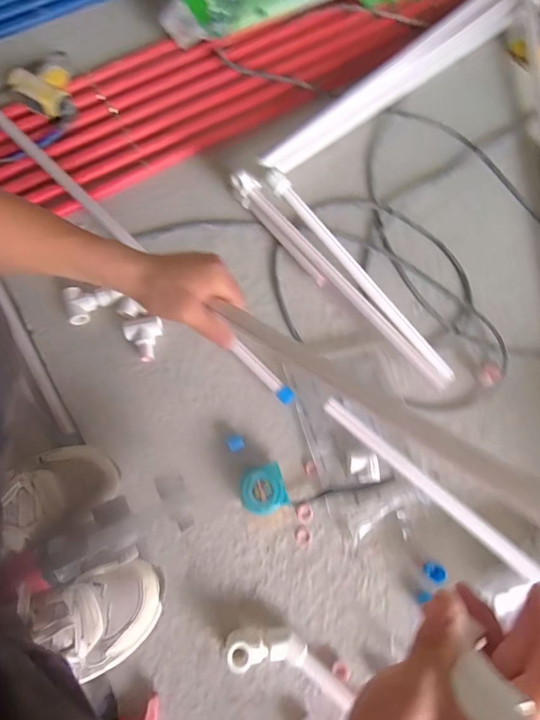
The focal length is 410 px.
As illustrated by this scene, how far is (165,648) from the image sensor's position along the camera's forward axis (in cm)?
52.4

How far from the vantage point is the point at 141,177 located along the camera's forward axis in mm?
741

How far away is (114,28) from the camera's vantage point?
831 millimetres

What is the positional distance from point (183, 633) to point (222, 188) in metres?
0.686

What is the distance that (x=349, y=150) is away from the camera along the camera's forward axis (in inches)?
30.13

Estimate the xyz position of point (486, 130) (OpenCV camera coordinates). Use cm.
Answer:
(41.7, -44.1, 79.6)

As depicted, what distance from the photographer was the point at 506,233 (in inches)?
27.63

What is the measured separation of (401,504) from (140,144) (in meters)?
0.751

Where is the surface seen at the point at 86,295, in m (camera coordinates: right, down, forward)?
(-0.286, -0.100, 0.647)

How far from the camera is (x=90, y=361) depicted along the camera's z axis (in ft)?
2.108

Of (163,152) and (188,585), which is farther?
(163,152)

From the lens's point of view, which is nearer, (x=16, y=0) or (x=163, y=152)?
(x=163, y=152)

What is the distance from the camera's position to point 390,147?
0.777 m

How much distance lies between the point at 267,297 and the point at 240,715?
566 millimetres

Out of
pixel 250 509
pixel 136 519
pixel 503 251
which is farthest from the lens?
pixel 503 251

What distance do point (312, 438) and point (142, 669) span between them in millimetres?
357

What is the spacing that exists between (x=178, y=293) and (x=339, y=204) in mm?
446

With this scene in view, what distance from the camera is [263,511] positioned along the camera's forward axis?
540 millimetres

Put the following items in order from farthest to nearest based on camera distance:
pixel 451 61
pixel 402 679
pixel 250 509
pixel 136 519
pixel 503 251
1. pixel 451 61
2. pixel 503 251
3. pixel 250 509
4. pixel 136 519
5. pixel 402 679

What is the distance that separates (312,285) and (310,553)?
39.9 cm

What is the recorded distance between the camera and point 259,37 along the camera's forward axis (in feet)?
2.740

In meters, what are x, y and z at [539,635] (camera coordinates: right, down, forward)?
(0.176, 0.180, 0.271)

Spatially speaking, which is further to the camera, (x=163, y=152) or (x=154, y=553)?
(x=163, y=152)
